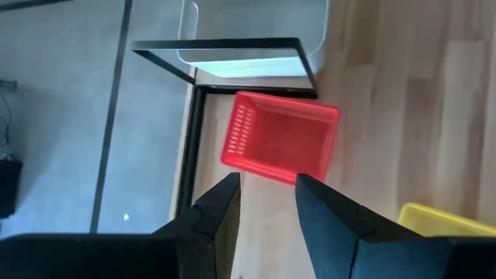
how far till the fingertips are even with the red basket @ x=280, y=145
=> 27.8 cm
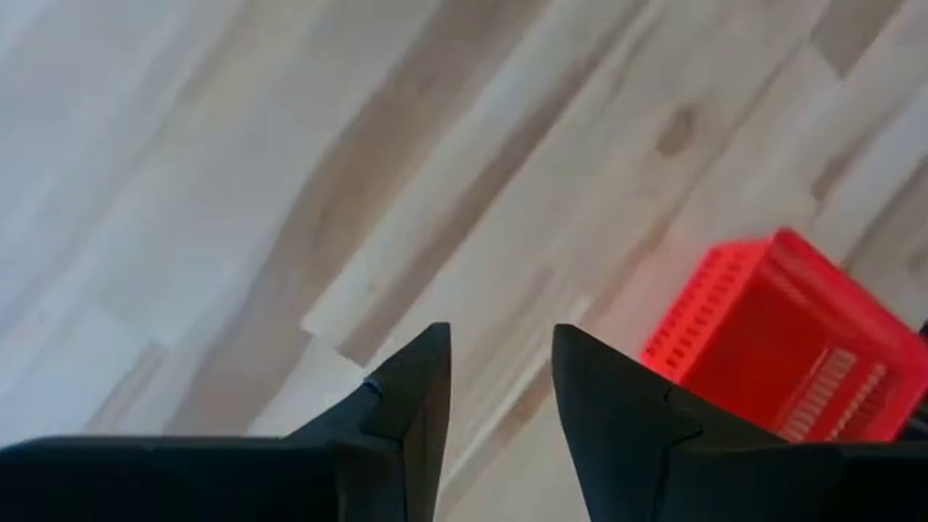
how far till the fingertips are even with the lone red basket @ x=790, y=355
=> 18.9 cm
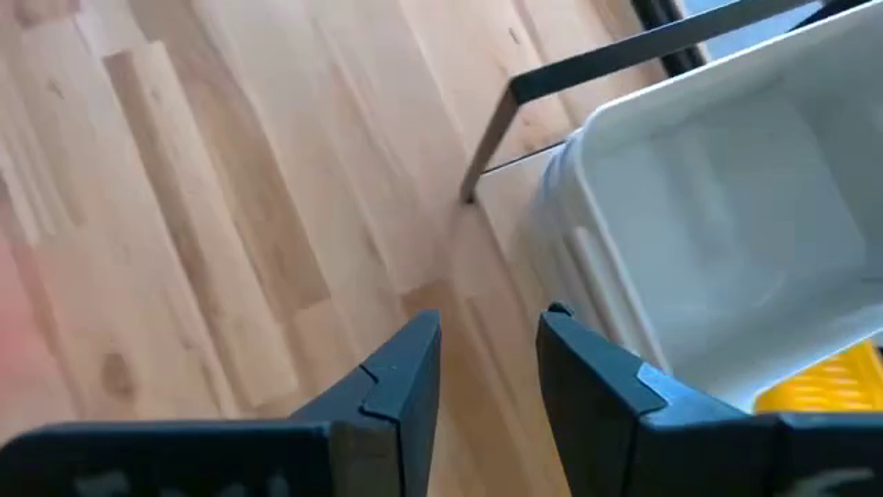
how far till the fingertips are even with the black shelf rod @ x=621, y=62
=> 9.9 cm
